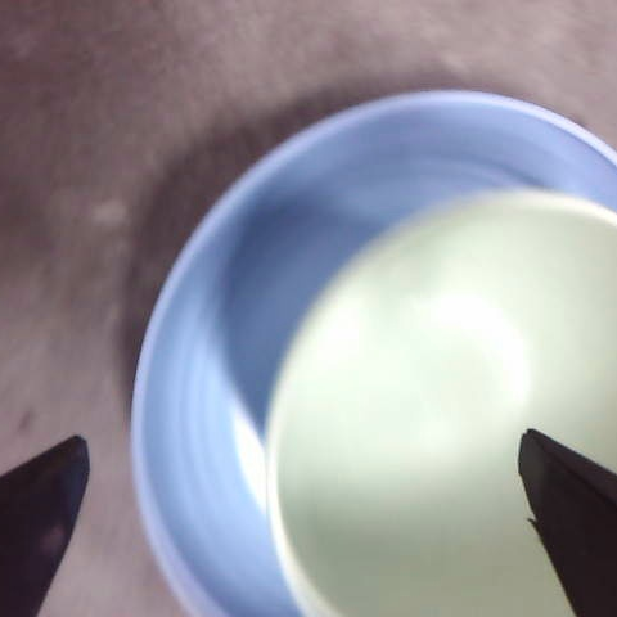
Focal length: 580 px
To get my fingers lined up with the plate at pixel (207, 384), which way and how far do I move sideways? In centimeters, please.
left 3
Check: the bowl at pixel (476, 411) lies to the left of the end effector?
No
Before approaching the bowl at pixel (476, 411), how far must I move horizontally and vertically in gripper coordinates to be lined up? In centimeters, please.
right 6 / down 4
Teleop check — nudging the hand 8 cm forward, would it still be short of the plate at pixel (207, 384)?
No
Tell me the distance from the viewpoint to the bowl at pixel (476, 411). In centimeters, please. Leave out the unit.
21
